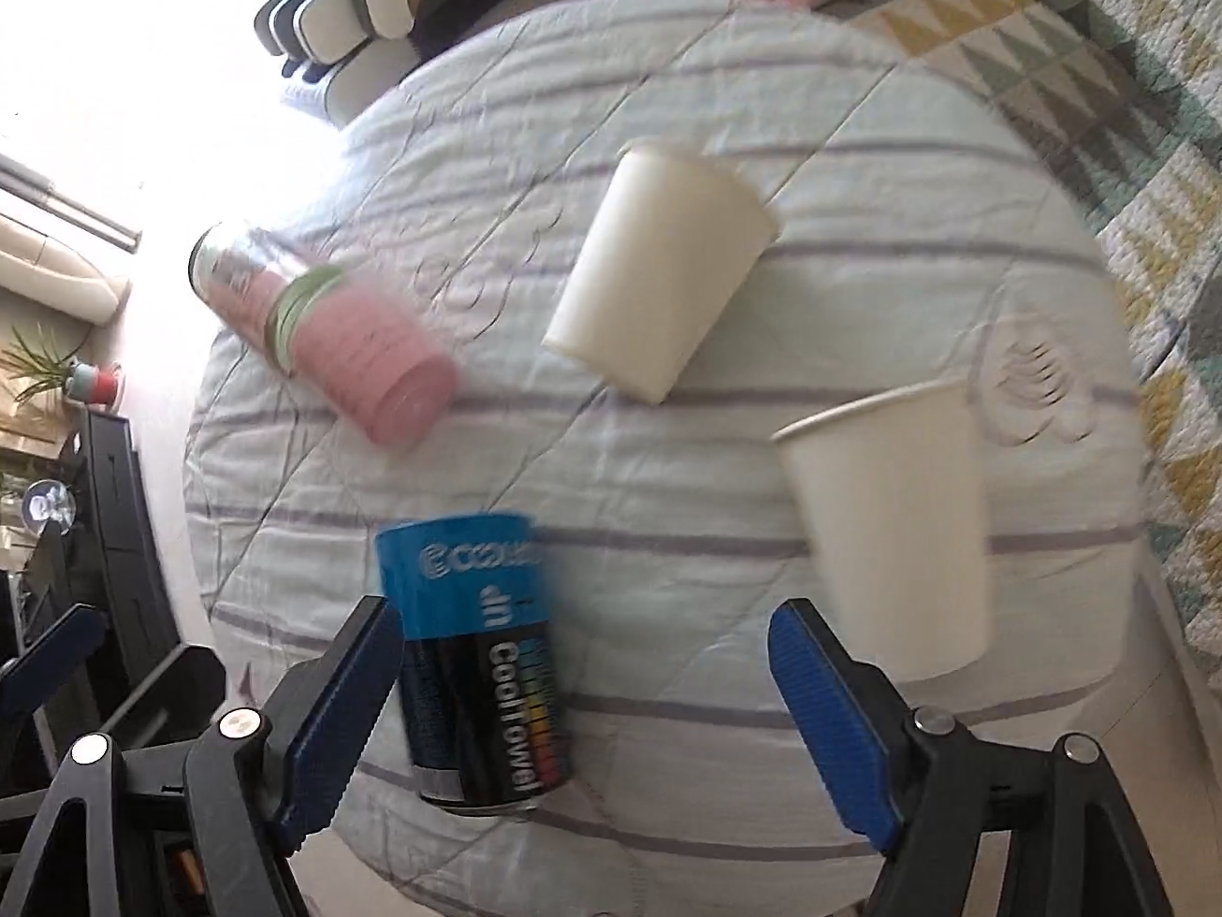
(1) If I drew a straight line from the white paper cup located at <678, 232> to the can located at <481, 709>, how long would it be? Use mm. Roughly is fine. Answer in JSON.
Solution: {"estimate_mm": 182}
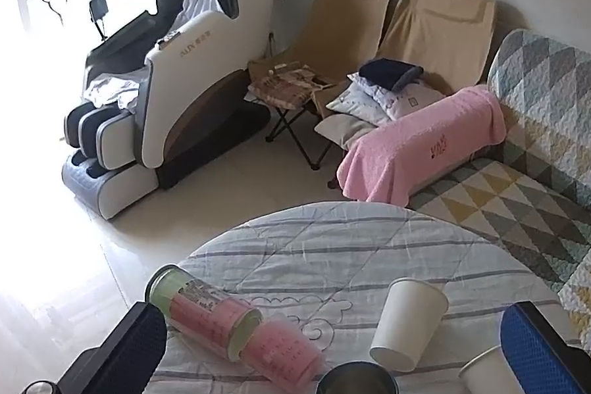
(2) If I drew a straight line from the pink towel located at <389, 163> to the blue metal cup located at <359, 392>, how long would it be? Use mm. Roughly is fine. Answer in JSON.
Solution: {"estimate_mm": 777}
